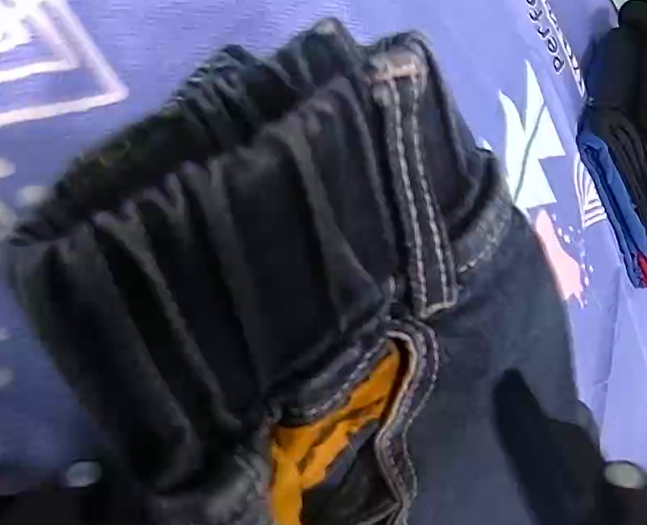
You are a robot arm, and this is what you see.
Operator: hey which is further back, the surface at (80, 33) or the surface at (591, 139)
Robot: the surface at (591, 139)
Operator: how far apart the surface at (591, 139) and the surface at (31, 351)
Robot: 42 cm
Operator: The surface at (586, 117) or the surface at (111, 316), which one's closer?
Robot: the surface at (111, 316)
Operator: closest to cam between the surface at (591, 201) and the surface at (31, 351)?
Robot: the surface at (31, 351)
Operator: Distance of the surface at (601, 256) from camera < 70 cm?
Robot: yep
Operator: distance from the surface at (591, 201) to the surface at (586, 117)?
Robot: 8 cm
